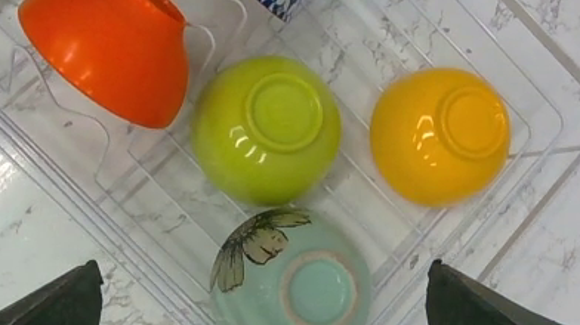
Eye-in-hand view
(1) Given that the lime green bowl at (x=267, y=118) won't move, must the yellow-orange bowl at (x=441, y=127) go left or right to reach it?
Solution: left
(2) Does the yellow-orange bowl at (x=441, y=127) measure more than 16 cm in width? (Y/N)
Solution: N
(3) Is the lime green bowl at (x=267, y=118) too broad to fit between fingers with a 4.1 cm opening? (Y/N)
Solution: Y
